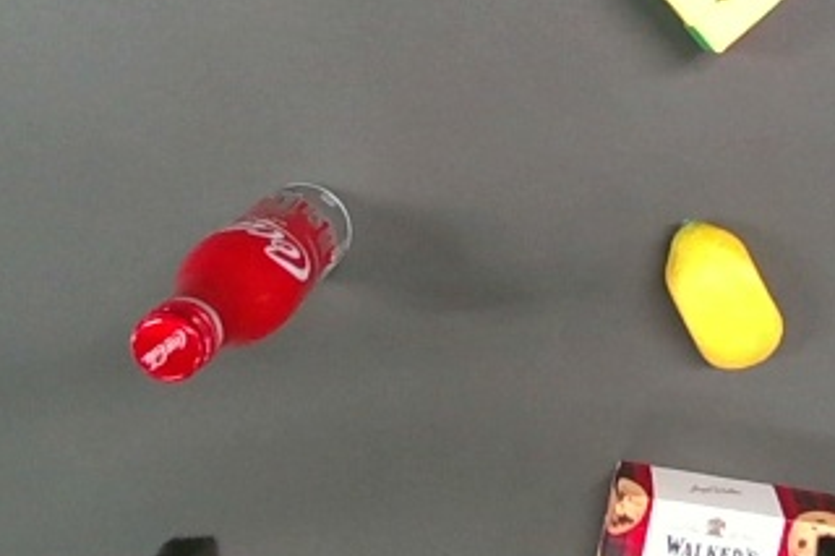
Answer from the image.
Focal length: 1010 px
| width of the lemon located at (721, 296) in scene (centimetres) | 4.7 |
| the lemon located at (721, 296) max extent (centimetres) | 8.2 |
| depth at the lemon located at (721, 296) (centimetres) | 51.3 |
